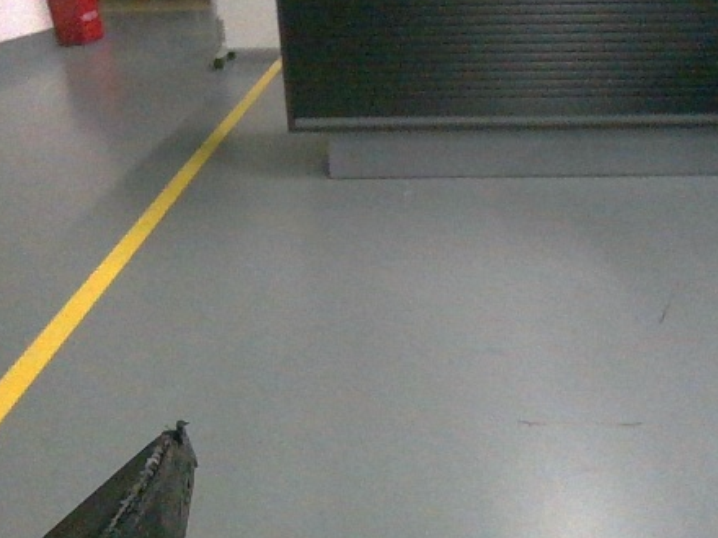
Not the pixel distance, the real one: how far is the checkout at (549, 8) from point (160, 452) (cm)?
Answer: Approx. 174.3 centimetres
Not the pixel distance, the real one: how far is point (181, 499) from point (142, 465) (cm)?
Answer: Approx. 1.1 centimetres
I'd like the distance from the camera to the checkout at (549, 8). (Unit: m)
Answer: Approx. 1.625 metres
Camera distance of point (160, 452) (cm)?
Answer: Approx. 9.0 centimetres
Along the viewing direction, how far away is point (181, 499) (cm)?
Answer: Approx. 9.5 centimetres
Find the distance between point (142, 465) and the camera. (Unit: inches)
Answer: Approx. 3.5 inches
